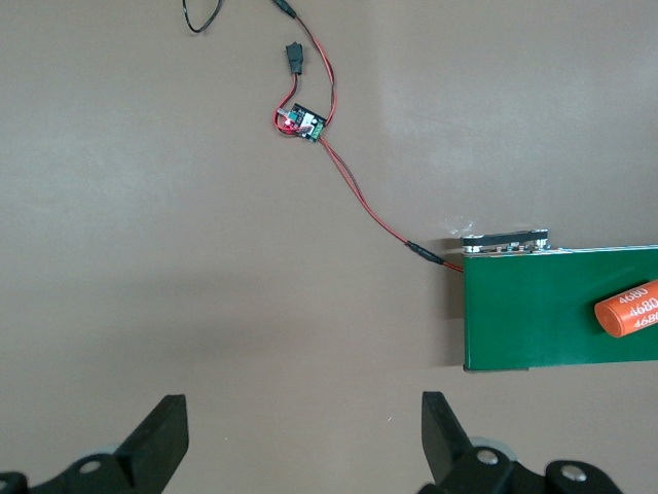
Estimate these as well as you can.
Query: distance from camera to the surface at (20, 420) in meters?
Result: 0.608 metres
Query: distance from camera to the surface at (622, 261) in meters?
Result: 0.493 metres
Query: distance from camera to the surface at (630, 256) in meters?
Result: 0.493 metres
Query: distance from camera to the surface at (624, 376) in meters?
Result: 0.587 metres
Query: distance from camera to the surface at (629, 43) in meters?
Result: 0.525 metres
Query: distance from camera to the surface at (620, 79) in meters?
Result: 0.531 metres
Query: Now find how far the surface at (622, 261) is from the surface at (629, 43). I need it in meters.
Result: 0.292 metres
